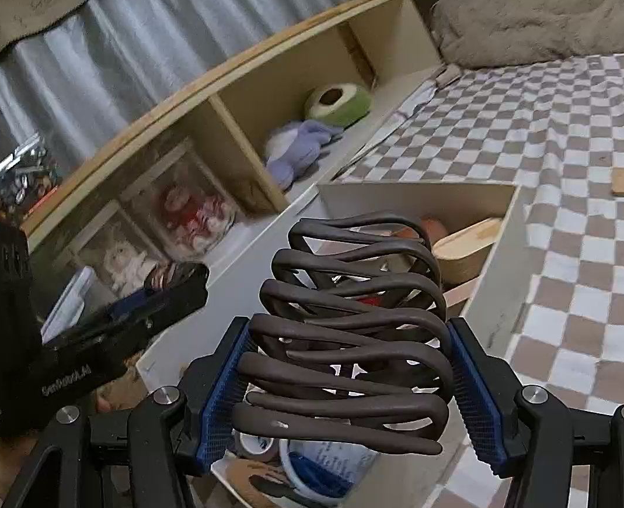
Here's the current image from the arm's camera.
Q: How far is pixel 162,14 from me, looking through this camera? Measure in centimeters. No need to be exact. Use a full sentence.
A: The distance from the camera to pixel 162,14 is 71 centimeters.
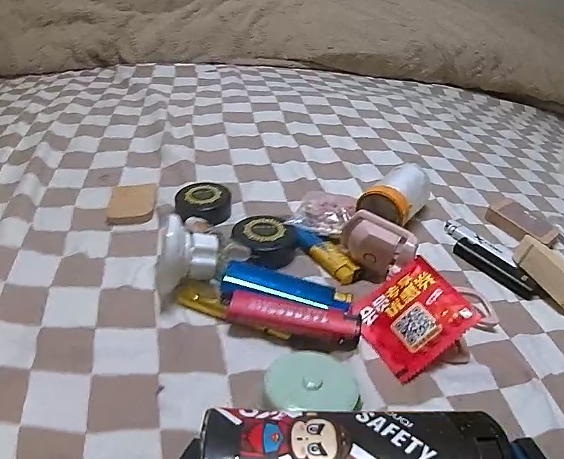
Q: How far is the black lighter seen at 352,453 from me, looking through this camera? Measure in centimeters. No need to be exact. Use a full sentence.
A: The distance from the camera to the black lighter seen at 352,453 is 9 centimeters.
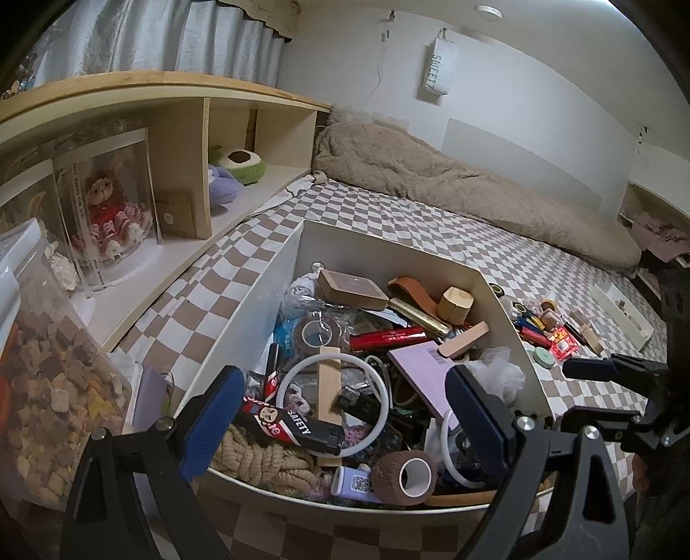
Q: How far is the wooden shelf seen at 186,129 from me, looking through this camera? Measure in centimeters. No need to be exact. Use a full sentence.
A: The distance from the camera to the wooden shelf seen at 186,129 is 29 centimeters.
